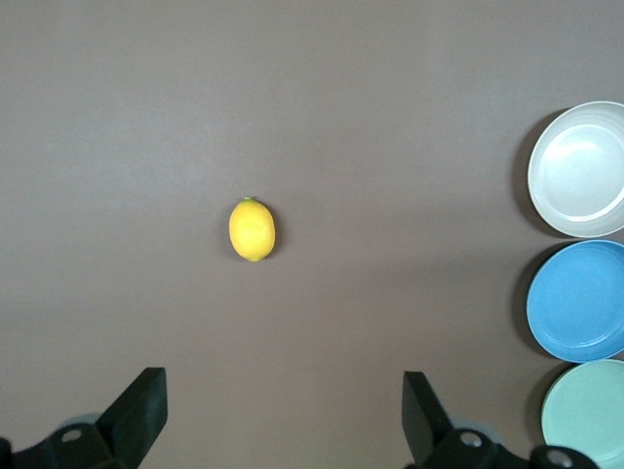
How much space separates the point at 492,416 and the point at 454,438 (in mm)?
628

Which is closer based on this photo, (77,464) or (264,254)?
(77,464)

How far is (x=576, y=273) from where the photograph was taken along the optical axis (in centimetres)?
59.5

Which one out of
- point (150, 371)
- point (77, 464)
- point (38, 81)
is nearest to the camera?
point (77, 464)

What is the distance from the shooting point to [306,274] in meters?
0.592

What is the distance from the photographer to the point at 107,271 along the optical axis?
0.582m

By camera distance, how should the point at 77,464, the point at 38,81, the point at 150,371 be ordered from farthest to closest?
the point at 38,81
the point at 150,371
the point at 77,464

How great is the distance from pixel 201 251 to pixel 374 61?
0.360 meters

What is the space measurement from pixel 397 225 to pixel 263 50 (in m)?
0.306

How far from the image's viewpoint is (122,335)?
1.959ft

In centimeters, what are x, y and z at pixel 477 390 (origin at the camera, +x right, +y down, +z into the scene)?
(26.1, 24.6, 62.6)

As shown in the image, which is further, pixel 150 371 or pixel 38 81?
pixel 38 81

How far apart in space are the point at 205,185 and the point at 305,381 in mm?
332

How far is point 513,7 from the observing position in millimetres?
546

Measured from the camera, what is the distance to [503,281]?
1.972 feet

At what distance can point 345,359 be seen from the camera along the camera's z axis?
61.3 centimetres

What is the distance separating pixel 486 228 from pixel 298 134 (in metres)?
0.307

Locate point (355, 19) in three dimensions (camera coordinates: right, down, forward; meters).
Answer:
(0.058, -0.290, 0.542)

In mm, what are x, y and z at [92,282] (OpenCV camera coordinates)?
(-322, 70, 584)

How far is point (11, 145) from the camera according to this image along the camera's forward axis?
1.812ft

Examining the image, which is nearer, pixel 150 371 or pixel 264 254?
pixel 150 371

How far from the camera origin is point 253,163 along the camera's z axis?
56.6 centimetres

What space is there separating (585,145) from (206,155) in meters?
0.538
